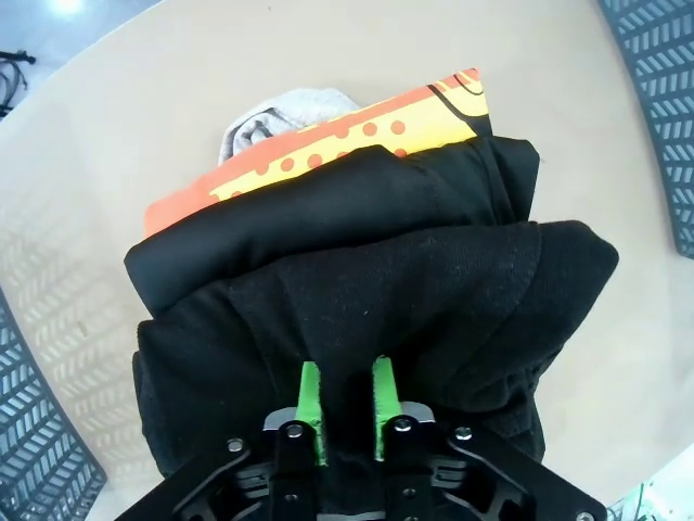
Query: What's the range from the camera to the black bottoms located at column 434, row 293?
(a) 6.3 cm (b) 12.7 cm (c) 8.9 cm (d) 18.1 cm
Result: b
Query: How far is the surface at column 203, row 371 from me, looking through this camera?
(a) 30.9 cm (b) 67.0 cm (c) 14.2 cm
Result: c
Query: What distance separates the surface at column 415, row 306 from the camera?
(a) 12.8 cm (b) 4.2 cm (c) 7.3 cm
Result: a
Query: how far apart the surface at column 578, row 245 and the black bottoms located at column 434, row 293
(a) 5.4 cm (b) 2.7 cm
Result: a
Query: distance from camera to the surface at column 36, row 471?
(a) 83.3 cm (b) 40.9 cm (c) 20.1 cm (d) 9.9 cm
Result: c
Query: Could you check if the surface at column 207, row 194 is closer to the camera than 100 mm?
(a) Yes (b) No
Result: b
